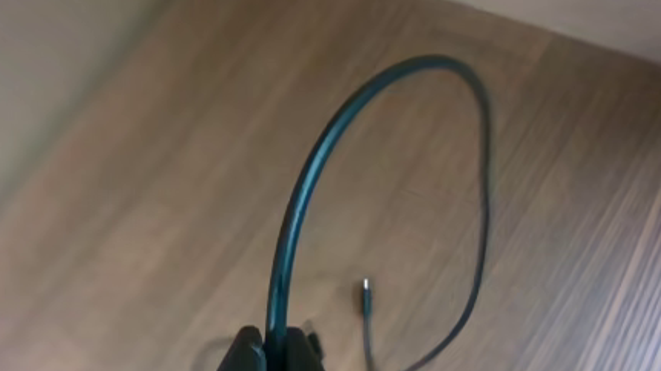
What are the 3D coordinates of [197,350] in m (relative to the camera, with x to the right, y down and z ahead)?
(-0.108, 0.132, 0.393)

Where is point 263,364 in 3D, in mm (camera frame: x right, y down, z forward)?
(-11, 29, 80)

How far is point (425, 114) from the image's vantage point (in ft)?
1.480

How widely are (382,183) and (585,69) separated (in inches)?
7.91

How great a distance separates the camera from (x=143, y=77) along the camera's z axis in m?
0.509

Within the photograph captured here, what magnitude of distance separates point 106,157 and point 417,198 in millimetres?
303

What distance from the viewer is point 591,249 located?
39.1 cm

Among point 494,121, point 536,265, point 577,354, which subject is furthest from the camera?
point 494,121

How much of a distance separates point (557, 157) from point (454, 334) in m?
0.166

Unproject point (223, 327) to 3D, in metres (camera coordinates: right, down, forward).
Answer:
(-0.087, 0.114, 0.398)

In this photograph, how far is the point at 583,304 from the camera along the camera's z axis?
0.377 m

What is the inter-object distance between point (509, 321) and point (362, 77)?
243 millimetres

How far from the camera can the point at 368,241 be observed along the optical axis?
0.413 m

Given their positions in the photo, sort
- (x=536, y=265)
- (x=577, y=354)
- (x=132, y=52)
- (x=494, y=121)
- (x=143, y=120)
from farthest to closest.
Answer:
1. (x=132, y=52)
2. (x=143, y=120)
3. (x=494, y=121)
4. (x=536, y=265)
5. (x=577, y=354)

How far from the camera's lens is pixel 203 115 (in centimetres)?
48.0

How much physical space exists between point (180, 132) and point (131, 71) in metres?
0.106

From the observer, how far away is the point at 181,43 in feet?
1.709

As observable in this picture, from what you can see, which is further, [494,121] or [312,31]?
[312,31]

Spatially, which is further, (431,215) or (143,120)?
(143,120)

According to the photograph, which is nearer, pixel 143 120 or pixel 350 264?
pixel 350 264

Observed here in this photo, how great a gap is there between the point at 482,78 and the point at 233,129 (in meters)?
0.231

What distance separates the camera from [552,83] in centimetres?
44.8

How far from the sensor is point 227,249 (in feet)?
1.389
